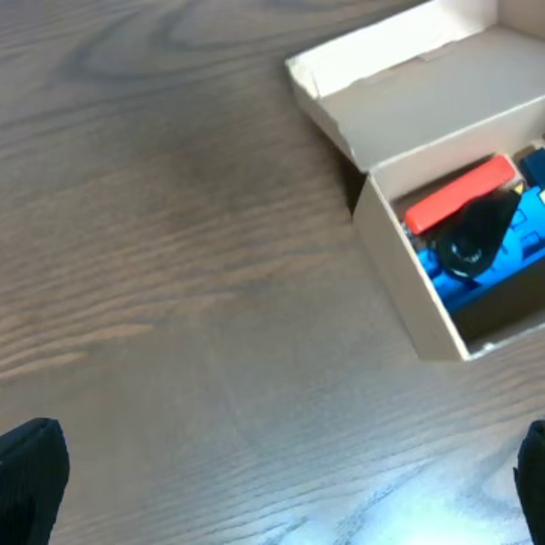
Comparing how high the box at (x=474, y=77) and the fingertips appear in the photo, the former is higher.
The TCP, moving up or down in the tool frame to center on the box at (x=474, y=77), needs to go 41 mm up.
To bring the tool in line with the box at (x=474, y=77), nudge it right.
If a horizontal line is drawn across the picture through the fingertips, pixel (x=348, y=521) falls below it.
